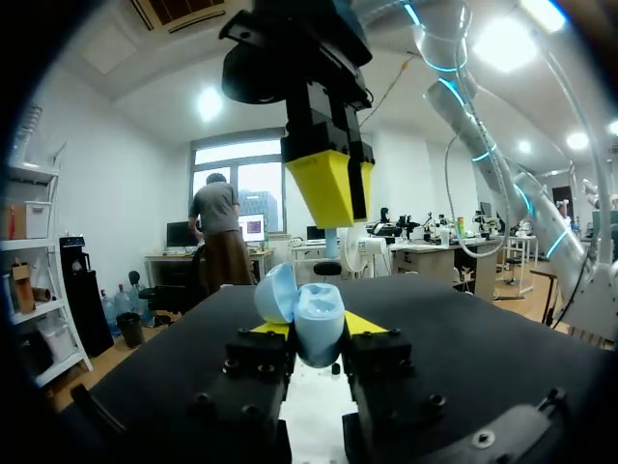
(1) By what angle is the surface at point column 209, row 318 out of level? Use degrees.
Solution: About 0 degrees
